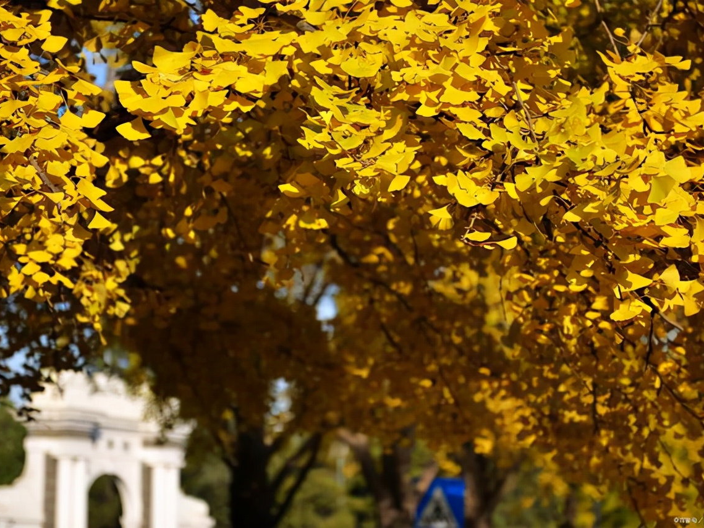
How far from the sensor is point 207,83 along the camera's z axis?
385cm

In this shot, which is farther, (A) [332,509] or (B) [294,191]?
(A) [332,509]

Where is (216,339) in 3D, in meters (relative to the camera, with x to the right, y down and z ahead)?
(-1.22, 0.68, 9.56)

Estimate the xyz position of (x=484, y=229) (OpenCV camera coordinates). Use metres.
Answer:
(0.58, -0.15, 4.71)

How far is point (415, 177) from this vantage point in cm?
516

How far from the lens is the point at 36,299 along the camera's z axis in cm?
570

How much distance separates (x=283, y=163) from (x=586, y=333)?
1.81 m

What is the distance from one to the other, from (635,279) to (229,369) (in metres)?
6.81

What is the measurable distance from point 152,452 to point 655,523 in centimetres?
1510

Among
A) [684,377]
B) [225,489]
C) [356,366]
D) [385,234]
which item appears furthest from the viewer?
[225,489]

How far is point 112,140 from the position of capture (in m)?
5.71

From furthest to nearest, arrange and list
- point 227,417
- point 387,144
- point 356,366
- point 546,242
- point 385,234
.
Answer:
point 227,417
point 356,366
point 385,234
point 546,242
point 387,144

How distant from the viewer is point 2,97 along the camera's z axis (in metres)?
4.17

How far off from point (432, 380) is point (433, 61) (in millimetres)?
4955

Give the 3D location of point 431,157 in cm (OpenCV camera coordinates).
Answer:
(38, -51, 510)

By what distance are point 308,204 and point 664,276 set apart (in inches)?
69.0

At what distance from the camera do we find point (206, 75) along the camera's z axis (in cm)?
393

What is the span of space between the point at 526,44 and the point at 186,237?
2.23m

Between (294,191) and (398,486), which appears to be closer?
(294,191)

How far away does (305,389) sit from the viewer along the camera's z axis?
13.1 m

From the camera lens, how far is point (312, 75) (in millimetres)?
4061

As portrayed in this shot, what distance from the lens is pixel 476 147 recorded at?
13.5ft

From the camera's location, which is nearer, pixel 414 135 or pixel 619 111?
pixel 414 135
